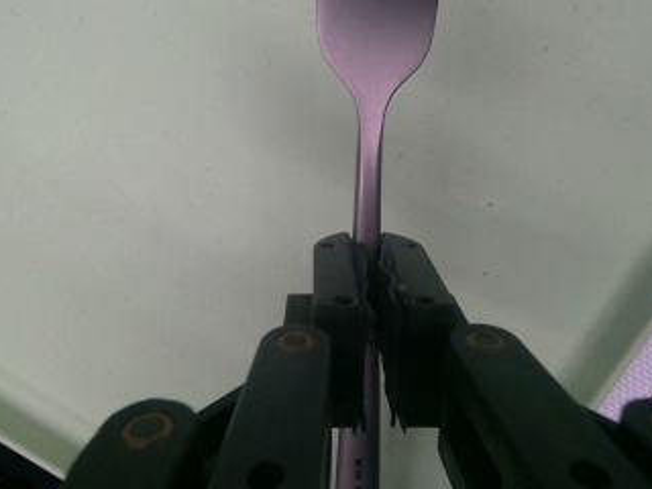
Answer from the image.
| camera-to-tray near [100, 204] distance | 0.160 m. |
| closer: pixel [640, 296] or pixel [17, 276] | Pixel [640, 296]. |
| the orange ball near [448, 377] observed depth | Not in this picture. |
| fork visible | Yes. |
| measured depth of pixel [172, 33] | 0.147 m. |
